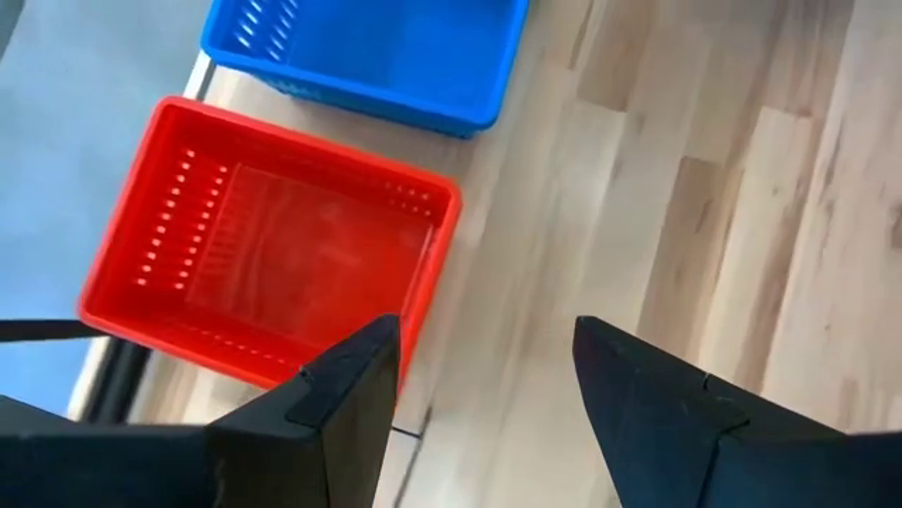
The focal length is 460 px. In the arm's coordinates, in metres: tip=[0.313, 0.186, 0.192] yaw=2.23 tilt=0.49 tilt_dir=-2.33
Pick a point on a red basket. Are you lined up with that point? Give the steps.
Red basket: at (276, 242)
Where the gripper would land: (496, 328)
Gap right in the picture ≈ -0.137 m
Gap up in the picture ≈ 0.055 m
Picture right, in the arm's axes = (cos(yaw), sin(yaw)) = (cos(2.23), sin(2.23)) = (-0.612, 0.790)
Picture up, in the arm's axes = (-sin(yaw), cos(yaw)) = (-0.790, -0.612)
Move = gap right × picture right + gap up × picture up = -0.137 × (-0.612, 0.790) + 0.055 × (-0.790, -0.612) = (0.040, -0.142) m
New position = tip + move = (0.313, 0.186) + (0.040, -0.142) = (0.353, 0.044) m
Length of the move = √(0.040² + (-0.142)²) = 0.148 m
Lined up (within 0.02 m)? 0.148 ≥ 0.02, so no
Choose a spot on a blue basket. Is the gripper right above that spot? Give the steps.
Blue basket: at (405, 61)
Where the gripper would land: (496, 328)
Gap right in the picture ≈ -0.059 m
Gap up in the picture ≈ 0.180 m
Picture right, in the arm's axes = (cos(yaw), sin(yaw)) = (cos(2.23), sin(2.23)) = (-0.612, 0.790)
Picture up, in the arm's axes = (-sin(yaw), cos(yaw)) = (-0.790, -0.612)
Move = gap right × picture right + gap up × picture up = -0.059 × (-0.612, 0.790) + 0.180 × (-0.790, -0.612) = (-0.106, -0.157) m
New position = tip + move = (0.313, 0.186) + (-0.106, -0.157) = (0.207, 0.029) m
Length of the move = √((-0.106)² + (-0.157)²) = 0.189 m
Lined up (within 0.02 m)? 0.189 ≥ 0.02, so no
